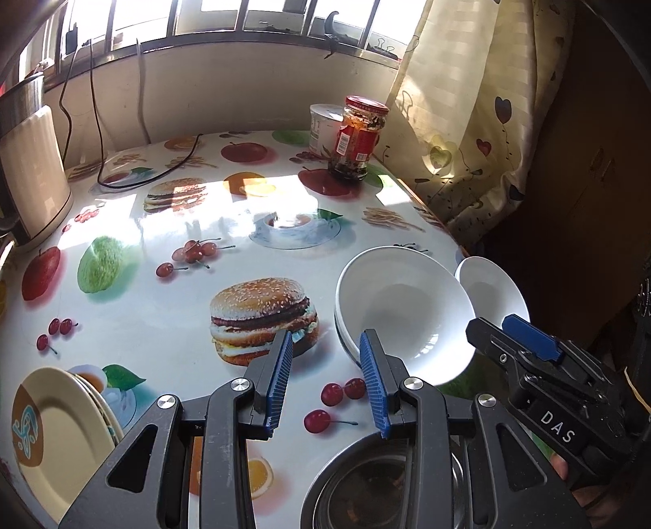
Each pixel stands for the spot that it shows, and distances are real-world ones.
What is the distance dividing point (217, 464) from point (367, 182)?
0.417 meters

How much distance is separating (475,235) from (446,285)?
0.438 m

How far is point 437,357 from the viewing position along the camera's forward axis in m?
0.162

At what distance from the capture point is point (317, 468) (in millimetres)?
140

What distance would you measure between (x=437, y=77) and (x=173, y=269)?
56.7cm

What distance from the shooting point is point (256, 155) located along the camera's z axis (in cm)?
38.2

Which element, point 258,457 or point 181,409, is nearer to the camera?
point 181,409

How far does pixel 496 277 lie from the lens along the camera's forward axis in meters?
0.235

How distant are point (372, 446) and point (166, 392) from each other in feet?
0.504

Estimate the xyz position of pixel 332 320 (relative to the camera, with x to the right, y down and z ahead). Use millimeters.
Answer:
(8, 42, 223)

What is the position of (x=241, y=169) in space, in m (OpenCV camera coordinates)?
(-0.125, -0.158, 0.344)

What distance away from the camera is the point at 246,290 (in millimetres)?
221

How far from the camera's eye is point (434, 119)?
0.414m

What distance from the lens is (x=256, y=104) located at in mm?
430

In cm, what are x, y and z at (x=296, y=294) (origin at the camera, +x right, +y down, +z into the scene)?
(-2.5, 2.0, 23.1)

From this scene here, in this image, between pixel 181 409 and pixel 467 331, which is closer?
pixel 181 409

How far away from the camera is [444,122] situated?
40.2cm

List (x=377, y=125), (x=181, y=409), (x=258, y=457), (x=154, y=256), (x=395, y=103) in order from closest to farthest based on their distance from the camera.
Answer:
1. (x=181, y=409)
2. (x=258, y=457)
3. (x=154, y=256)
4. (x=377, y=125)
5. (x=395, y=103)

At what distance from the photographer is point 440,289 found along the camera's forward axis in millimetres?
190

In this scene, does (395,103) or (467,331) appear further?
(395,103)

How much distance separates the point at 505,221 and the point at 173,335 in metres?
1.018

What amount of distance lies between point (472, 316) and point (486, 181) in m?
0.518

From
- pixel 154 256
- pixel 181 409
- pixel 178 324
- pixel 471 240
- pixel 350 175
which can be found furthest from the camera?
pixel 471 240
